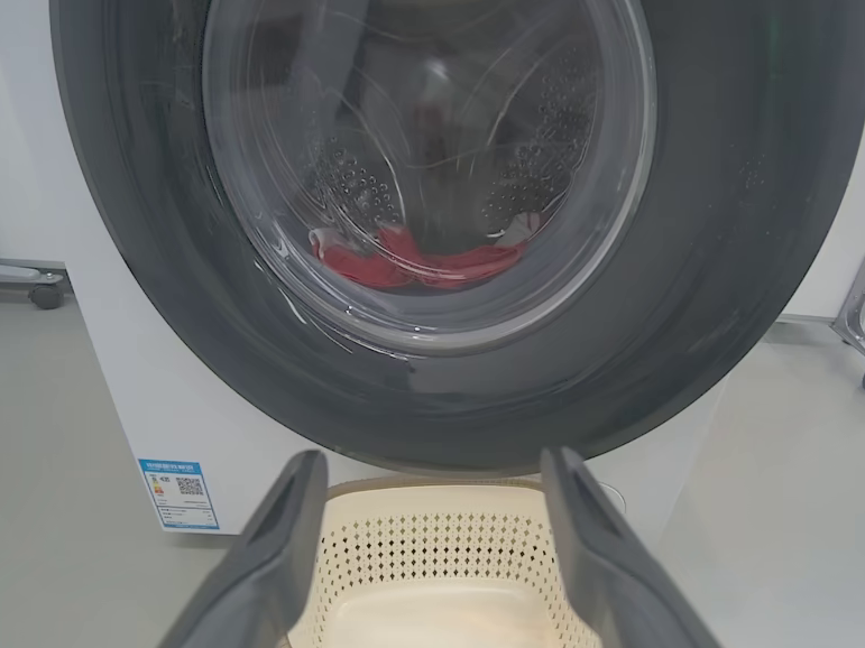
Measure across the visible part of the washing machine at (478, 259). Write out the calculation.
True span ≈ 51.4 cm
Opposite edges: (66, 259), (812, 259)
Span in pixels = 812 - 66 = 746 px
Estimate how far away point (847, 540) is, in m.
0.716
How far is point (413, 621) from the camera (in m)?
0.533
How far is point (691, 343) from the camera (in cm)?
37.8
